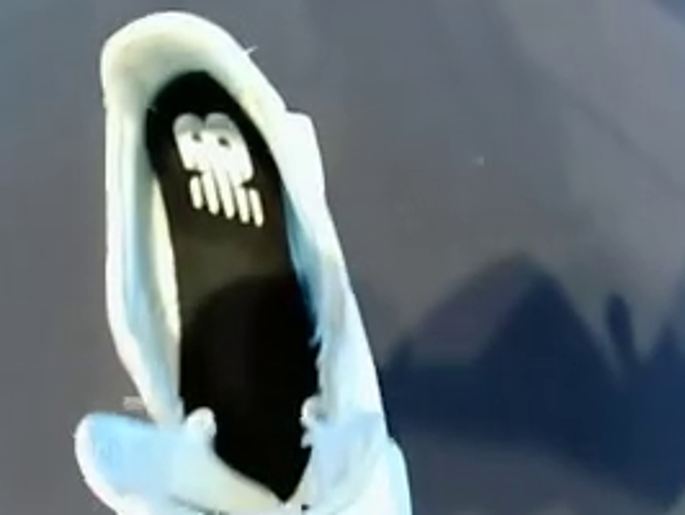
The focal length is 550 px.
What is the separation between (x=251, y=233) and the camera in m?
0.229

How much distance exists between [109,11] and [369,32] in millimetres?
159

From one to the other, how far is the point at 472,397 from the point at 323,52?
19.8 centimetres

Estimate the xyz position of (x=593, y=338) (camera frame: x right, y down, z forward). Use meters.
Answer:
(0.136, 0.038, 0.268)

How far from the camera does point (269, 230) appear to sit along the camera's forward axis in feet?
0.751

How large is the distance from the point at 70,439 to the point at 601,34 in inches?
15.62

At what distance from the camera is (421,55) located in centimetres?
29.3

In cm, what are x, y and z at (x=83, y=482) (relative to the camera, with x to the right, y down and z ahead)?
(-13.2, 11.7, 24.3)

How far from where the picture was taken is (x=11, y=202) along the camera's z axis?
0.270 meters

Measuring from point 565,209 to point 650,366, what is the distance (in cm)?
9.8

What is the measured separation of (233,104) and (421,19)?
0.154m

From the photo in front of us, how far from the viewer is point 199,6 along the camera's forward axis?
0.296 m

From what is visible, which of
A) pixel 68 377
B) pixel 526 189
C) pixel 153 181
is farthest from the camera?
pixel 526 189

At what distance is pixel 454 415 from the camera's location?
25.8 cm

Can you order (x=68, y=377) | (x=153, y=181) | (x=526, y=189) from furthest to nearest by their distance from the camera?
(x=526, y=189) → (x=68, y=377) → (x=153, y=181)

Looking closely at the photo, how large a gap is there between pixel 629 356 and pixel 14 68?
401 mm

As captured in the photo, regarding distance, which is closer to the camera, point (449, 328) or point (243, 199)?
point (243, 199)

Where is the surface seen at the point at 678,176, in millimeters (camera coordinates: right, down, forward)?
(210, -55, 288)

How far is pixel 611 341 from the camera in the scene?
268 mm

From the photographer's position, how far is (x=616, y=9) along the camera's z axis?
0.309 m

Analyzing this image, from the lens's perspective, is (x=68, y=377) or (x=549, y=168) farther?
(x=549, y=168)

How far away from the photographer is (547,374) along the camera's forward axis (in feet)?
0.864

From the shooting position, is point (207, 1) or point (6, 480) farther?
point (207, 1)
